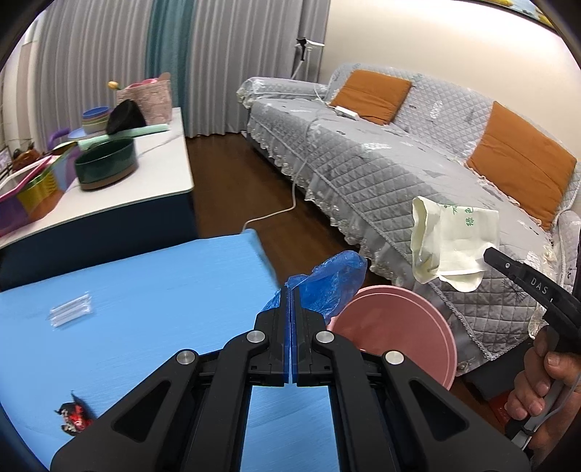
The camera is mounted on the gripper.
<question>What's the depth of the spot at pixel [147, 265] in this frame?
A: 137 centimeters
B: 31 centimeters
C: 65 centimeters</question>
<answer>B: 31 centimeters</answer>
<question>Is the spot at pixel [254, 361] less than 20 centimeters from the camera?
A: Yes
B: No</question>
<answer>A: Yes</answer>
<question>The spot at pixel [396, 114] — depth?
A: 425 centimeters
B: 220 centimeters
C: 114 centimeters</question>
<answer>C: 114 centimeters</answer>
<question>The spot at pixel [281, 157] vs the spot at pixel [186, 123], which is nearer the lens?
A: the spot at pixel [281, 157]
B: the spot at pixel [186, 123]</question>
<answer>A: the spot at pixel [281, 157]</answer>
